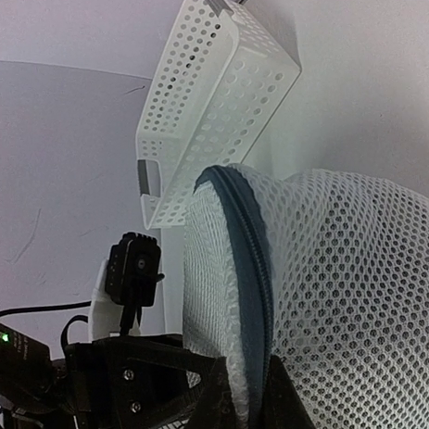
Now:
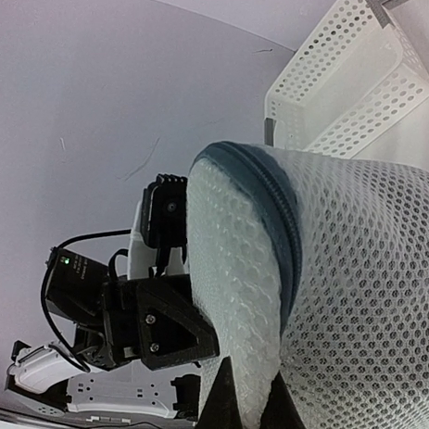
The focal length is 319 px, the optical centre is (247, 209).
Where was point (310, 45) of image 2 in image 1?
[165, 68]
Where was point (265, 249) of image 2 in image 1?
moved
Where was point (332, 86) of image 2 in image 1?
[200, 107]
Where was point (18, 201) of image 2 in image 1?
out of view
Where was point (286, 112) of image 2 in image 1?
[162, 149]
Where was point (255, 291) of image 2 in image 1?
moved
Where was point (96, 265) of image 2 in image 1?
moved
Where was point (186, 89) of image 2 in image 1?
[60, 149]
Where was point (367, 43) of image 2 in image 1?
[225, 47]
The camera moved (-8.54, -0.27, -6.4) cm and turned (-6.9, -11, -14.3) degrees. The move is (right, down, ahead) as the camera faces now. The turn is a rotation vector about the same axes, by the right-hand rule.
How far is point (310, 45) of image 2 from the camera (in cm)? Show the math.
Same point in image 1: (165, 68)
Lens distortion: too large to triangulate
Estimated depth ≈ 48.3 cm
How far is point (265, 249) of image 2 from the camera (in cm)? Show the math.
Same point in image 1: it moved, so can't triangulate
Estimated depth ≈ 8.4 cm
